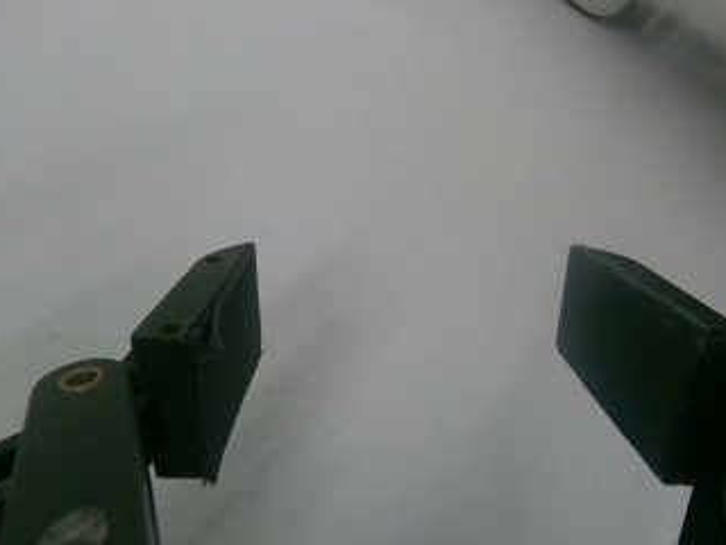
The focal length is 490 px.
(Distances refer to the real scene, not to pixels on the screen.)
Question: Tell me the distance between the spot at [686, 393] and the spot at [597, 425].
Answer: 11.6 centimeters

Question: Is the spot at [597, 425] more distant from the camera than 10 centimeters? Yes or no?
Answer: Yes

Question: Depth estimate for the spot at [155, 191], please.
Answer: 16.5 centimeters

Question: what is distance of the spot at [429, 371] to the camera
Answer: 16.6 centimeters

